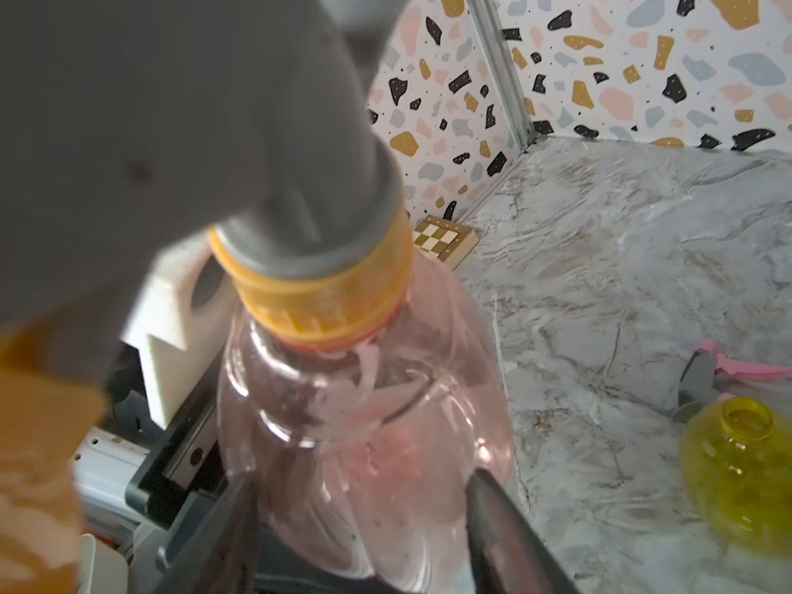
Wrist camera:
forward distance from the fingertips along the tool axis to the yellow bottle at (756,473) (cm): 13.1
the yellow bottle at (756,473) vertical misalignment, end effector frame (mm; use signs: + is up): -162
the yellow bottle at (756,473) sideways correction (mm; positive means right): +264
